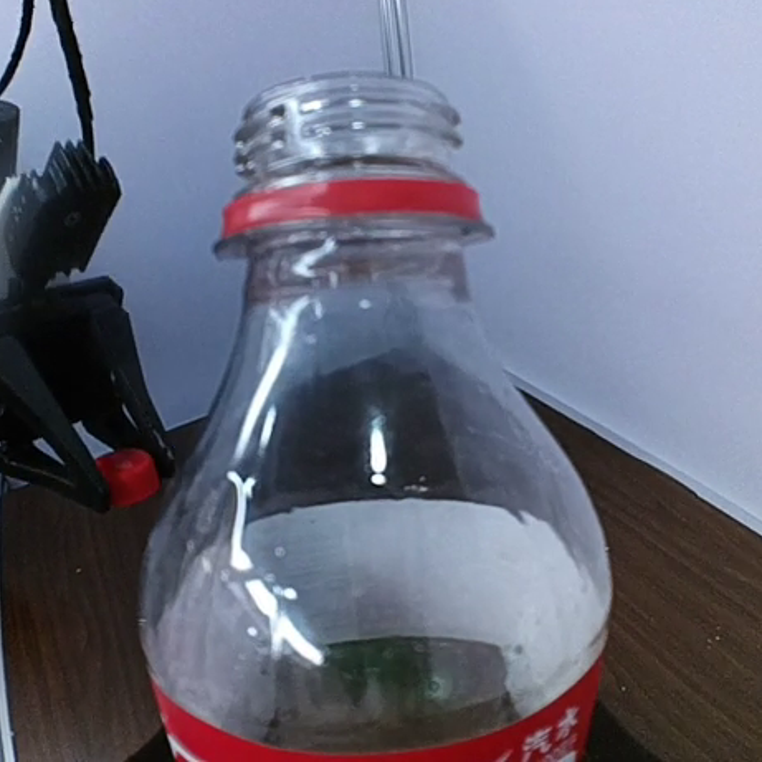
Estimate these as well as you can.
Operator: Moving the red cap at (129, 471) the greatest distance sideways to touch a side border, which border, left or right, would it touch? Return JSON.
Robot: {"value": "right"}
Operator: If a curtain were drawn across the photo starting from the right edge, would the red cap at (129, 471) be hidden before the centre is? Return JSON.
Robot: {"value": "no"}
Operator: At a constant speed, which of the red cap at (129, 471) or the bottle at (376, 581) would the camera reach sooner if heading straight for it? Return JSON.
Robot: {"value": "the bottle"}
